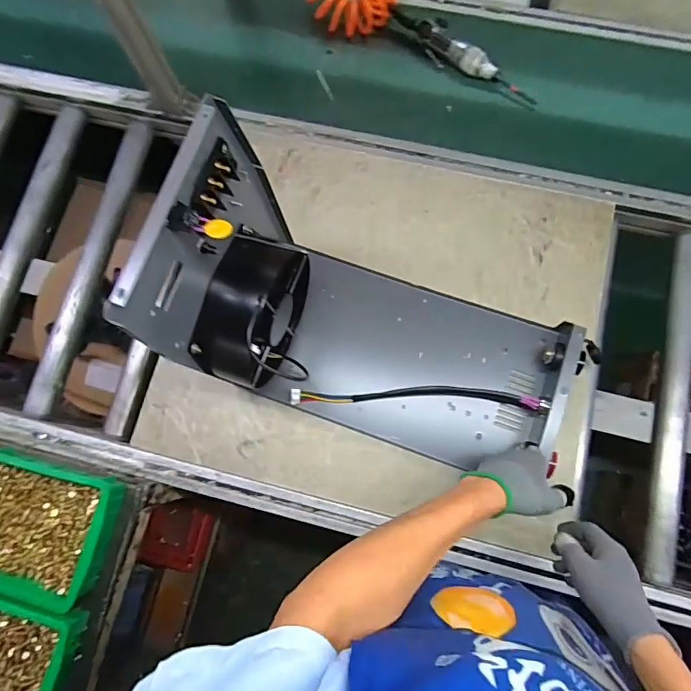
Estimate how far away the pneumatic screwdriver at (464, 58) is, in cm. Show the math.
Edge pixels: (400, 10), (519, 102)
Physical size across the view ~ 28.2 cm
Apparent size = sqrt((519 - 400)**2 + (102 - 10)**2) = 150 px
Focal length ~ 460 px
Depth = focal length * physical size / apparent size = 460 * 28.2 / 150 = 86.5 cm
